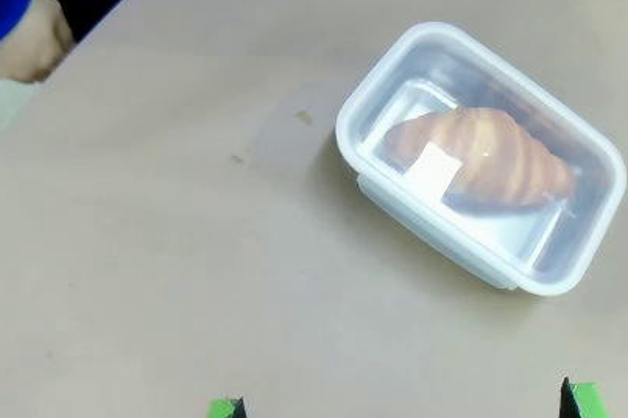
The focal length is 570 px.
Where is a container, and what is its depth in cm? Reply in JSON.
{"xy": [477, 159], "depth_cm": 38.4}
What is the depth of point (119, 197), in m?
0.367
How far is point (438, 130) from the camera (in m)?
0.389
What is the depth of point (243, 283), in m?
0.373
